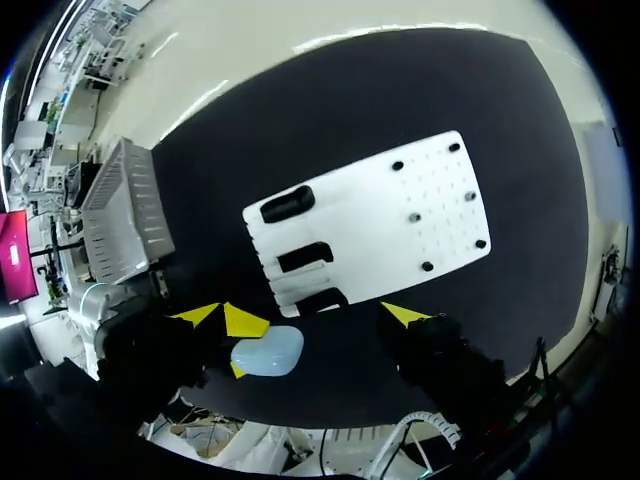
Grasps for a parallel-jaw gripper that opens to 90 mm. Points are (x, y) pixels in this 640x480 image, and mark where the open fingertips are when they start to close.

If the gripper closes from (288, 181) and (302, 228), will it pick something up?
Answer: Yes

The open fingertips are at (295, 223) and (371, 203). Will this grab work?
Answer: No

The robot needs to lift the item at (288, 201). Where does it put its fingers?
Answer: [[285, 186], [298, 225]]

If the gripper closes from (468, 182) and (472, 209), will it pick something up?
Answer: Yes

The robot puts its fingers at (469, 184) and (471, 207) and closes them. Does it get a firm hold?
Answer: Yes

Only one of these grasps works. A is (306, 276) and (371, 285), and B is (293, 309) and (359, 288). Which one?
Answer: B

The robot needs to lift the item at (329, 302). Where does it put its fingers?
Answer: [[318, 284], [329, 312]]

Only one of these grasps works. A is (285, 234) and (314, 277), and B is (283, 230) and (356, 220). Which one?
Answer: A

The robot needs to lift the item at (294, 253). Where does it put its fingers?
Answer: [[302, 236], [314, 270]]

